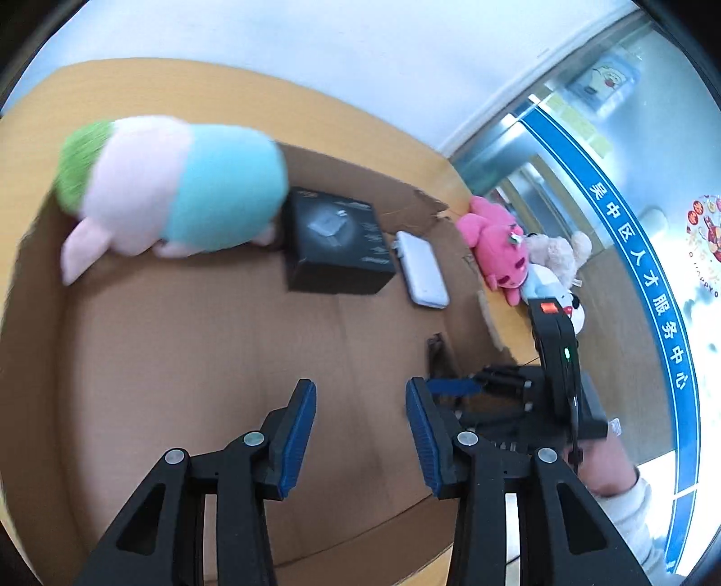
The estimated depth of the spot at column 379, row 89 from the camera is 0.613 m.
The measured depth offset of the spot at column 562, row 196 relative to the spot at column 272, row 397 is 0.473 m.
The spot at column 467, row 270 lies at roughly 0.348 m from the camera.
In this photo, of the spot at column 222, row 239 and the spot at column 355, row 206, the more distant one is the spot at column 355, row 206.
